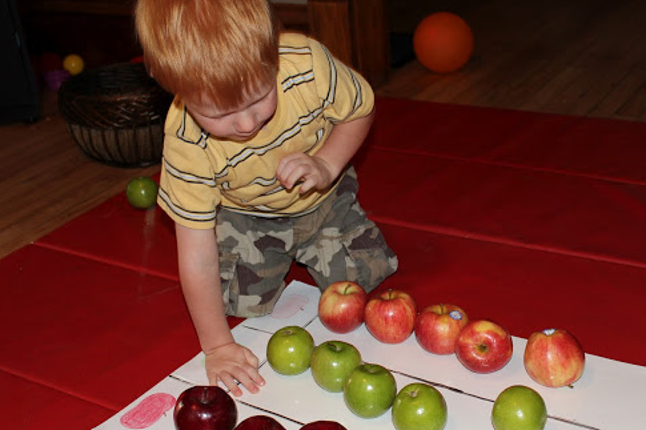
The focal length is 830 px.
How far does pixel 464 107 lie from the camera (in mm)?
2814

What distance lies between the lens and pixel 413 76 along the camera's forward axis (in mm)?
3271

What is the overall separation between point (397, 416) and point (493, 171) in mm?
1114

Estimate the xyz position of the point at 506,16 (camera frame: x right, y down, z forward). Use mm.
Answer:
(882, -952, 3985)

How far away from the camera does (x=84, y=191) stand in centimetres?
259

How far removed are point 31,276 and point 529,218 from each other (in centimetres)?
122

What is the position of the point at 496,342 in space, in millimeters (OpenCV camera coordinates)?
(306, 226, 1462)

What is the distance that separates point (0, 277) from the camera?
2.04 m

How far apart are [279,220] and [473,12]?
264cm

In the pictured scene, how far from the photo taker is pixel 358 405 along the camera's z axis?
1391 mm

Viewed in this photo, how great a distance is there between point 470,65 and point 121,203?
1614 millimetres

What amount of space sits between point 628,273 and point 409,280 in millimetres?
472

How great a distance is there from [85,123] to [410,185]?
106 cm

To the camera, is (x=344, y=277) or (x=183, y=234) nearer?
(x=183, y=234)

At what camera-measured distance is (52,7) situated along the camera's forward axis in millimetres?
4092

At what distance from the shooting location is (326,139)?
1.71m

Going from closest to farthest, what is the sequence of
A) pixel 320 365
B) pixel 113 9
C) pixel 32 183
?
pixel 320 365 < pixel 32 183 < pixel 113 9

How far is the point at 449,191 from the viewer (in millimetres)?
2213

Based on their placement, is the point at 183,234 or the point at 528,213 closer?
the point at 183,234

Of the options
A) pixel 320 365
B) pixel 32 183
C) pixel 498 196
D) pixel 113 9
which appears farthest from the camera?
pixel 113 9

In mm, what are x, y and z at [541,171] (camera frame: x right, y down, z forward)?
(601, -121, 2277)

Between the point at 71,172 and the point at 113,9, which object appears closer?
the point at 71,172

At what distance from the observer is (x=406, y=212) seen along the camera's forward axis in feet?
7.00
